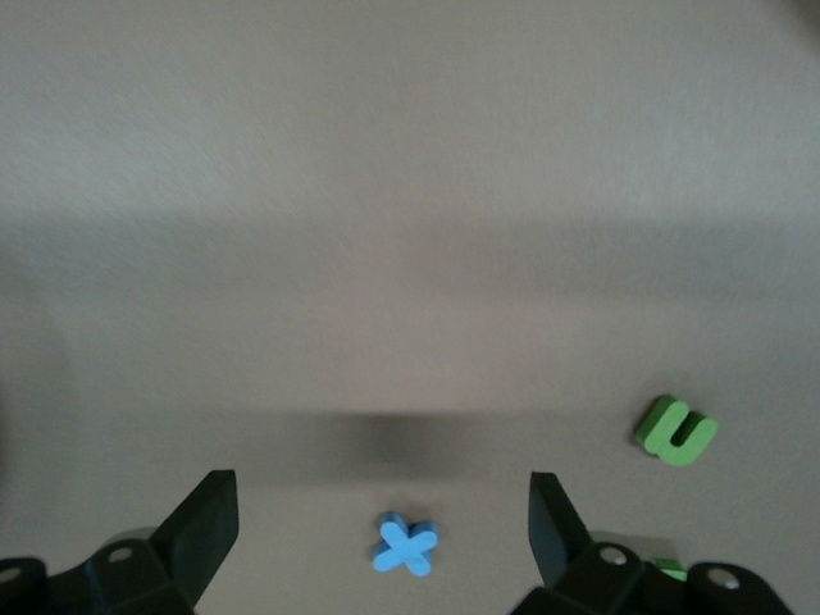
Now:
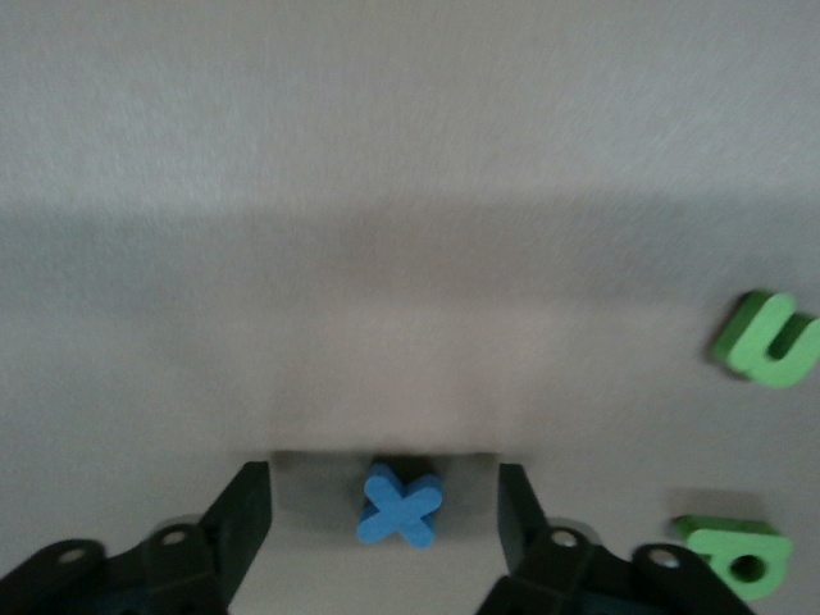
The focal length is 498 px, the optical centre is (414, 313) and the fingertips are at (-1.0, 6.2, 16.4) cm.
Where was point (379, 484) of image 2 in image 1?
[392, 528]
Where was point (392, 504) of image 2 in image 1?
[401, 542]
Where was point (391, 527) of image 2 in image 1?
[399, 559]
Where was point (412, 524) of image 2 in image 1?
[415, 557]
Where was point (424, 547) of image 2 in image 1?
[423, 574]
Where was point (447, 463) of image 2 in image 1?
[444, 513]
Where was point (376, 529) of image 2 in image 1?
[387, 561]
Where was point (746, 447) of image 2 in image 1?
[660, 505]
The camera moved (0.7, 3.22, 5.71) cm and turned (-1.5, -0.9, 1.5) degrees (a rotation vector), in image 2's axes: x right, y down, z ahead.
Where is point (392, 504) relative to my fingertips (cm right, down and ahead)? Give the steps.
Same point in image 1: (401, 542)
Lens distortion: small
With the camera's turn undone = (401, 542) rotated by (1.5, 0.9, -1.5) degrees = (415, 527)
Disparity in x = 415 - 392 = 23 px
Pixels from centre = 415 - 414 = 1 px
Depth = (focal length × move right - pixels from centre × move ahead) / disparity = (498 × 0.7 - 1 × 5.71) / 23 = (348.6 - 5.71) / 23 = 342.89 / 23 = 14.9 cm
Right of the camera = (x - centre x) × depth / focal length = (392 - 414) × 14.9 / 498 = -0.7 cm
Down from the camera = (y - centre y) × depth / focal length = (504 - 313) × 14.9 / 498 = 5.7 cm
From the fingertips = (right, down, depth) - fingertips = (-0.7, 5.7, 14.9) - (-1.0, 6.2, 16.4) = (0.3, -0.5, -1.5) cm
Would closing now pinch that exact spot? yes
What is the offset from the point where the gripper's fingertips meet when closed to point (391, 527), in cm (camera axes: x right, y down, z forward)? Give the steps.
Same point in image 1: (399, 559)
Lens distortion: small
With the camera's turn undone = (399, 559) rotated by (1.5, 0.9, -1.5) degrees = (413, 543)
Disparity in x = 413 - 391 = 22 px
Pixels from centre = 413 - 414 = -1 px
Depth = (focal length × move right - pixels from centre × move ahead) / disparity = (498 × 0.7 - (-1) × 5.71) / 22 = (348.6 - (-5.71)) / 22 = 354.31 / 22 = 16.1 cm
Right of the camera = (x - centre x) × depth / focal length = (391 - 414) × 16.1 / 498 = -0.7 cm
Down from the camera = (y - centre y) × depth / focal length = (527 - 313) × 16.1 / 498 = 6.9 cm
From the fingertips = (right, down, depth) - fingertips = (-0.7, 6.9, 16.1) - (-1.0, 6.2, 16.4) = (0.3, 0.7, -0.3) cm
Would closing now pinch that exact spot? yes
